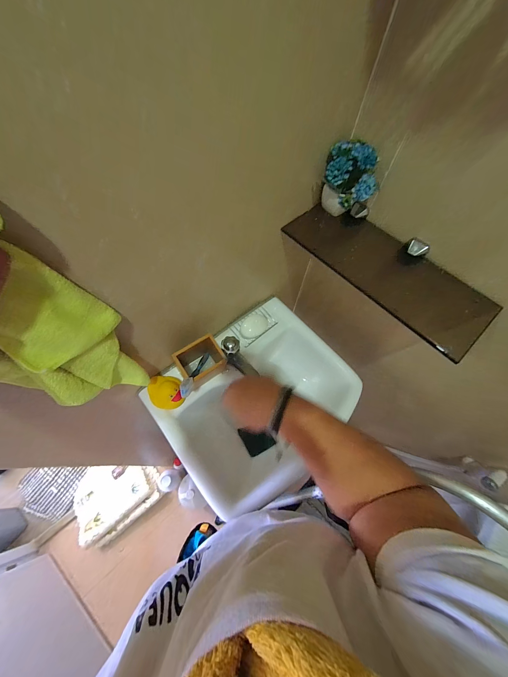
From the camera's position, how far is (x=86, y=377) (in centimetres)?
34.4

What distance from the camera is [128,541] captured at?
1.08 meters

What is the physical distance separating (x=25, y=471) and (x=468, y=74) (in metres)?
1.87

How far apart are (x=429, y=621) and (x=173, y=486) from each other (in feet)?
3.73

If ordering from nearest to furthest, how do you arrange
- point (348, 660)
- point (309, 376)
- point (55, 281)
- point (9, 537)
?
point (348, 660) < point (55, 281) < point (309, 376) < point (9, 537)

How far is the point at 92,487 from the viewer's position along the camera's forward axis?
1159 millimetres

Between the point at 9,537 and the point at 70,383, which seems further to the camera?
the point at 9,537

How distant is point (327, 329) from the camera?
0.81 meters

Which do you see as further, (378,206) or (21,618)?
(21,618)

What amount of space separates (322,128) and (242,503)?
2.254ft

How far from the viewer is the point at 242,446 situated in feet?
2.02

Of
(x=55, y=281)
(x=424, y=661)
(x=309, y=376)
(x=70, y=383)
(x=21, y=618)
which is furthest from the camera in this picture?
(x=21, y=618)

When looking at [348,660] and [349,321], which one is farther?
[349,321]

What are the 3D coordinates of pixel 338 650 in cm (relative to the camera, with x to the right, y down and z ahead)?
(3.9, 14.5, 11.4)

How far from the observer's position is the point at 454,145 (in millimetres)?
351

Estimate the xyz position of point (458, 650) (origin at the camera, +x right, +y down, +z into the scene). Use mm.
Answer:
(107, 164, 129)

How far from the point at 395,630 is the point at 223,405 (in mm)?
519

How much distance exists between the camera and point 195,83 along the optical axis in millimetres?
384

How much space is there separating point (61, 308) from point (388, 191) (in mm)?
533

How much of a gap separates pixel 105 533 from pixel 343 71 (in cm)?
159.9

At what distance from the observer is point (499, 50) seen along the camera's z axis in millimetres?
272

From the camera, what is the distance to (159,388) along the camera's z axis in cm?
50.1

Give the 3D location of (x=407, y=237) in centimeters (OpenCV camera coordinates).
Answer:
(29.3, -19.2, 46.8)
